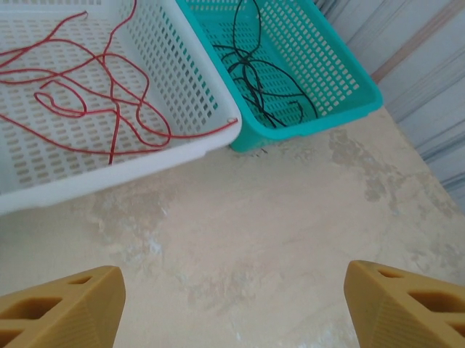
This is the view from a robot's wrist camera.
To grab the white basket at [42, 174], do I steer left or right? Left
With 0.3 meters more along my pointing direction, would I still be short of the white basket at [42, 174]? No
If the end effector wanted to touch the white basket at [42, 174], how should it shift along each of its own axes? Left: 0.202 meters; down: 0.062 meters; forward: 0.197 meters
